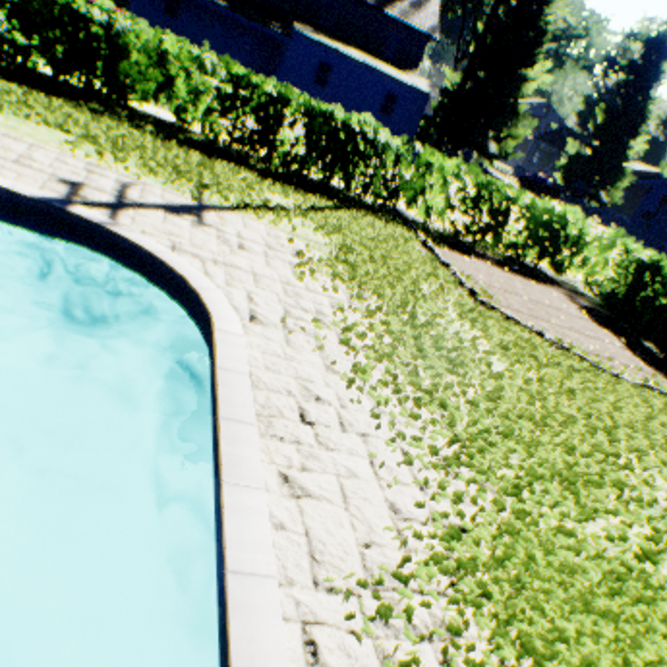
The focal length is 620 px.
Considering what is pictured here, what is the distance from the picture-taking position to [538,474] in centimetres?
605

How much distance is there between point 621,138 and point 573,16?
105 ft

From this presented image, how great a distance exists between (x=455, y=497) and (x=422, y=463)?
53cm

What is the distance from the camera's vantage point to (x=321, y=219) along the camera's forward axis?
12947 mm

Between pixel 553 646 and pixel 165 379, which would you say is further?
pixel 165 379

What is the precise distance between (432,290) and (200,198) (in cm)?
425

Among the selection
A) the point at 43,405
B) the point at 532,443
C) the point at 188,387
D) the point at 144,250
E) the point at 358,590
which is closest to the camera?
the point at 358,590

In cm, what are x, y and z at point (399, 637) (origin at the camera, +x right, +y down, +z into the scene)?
(40, 184, 347)

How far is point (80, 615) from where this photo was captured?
601 centimetres

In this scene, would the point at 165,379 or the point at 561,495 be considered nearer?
the point at 561,495

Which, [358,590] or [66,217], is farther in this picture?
[66,217]

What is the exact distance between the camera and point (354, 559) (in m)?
3.98

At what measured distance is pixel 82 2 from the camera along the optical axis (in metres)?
13.9

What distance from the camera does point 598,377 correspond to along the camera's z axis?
10.1 m

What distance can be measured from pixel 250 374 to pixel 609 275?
1527 centimetres

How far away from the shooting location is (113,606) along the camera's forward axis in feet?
20.5

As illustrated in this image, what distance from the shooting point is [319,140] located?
15.8 metres

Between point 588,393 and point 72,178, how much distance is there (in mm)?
8073

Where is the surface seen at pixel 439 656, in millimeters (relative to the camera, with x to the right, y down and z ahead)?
(645, 1952, 3434)

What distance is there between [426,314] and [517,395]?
7.81 ft

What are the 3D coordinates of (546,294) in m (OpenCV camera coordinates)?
(5.37, -0.85, 15.65)

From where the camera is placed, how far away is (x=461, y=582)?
414 centimetres

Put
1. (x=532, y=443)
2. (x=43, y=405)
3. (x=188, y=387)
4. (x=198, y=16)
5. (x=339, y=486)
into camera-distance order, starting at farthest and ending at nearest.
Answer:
(x=198, y=16)
(x=43, y=405)
(x=188, y=387)
(x=532, y=443)
(x=339, y=486)
